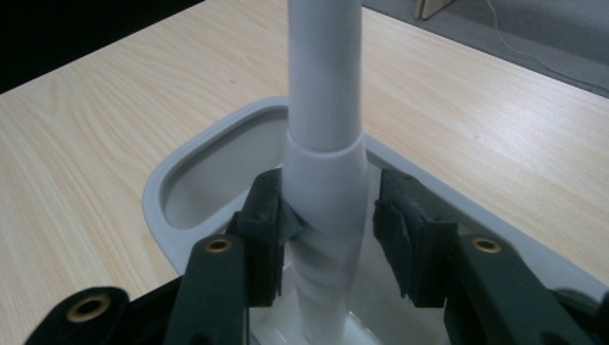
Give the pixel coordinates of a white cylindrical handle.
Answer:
[323, 151]

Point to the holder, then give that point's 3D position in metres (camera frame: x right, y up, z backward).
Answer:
(216,154), at (-0.035, 0.007, -0.126)

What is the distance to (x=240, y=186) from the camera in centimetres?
13.6

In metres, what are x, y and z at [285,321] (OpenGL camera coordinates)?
(-0.011, -0.086, -0.181)

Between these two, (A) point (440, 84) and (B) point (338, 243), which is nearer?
(B) point (338, 243)

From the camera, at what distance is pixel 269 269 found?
7.2cm

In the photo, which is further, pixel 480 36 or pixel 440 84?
pixel 480 36

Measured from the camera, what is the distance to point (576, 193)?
0.721 feet

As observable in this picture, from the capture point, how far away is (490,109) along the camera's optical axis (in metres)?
0.274

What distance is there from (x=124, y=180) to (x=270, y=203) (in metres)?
0.224

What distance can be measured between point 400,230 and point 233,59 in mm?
316

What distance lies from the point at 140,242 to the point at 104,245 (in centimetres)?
2.6

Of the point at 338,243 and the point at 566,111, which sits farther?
the point at 566,111

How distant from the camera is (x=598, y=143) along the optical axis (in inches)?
9.63

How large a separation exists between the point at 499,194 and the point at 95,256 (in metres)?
0.291

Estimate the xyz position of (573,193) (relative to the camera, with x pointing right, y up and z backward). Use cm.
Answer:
(19.2, -1.5, -22.0)

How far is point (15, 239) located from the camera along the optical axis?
0.231 meters

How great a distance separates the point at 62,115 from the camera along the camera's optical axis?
310 millimetres

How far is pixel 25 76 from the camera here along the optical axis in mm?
391
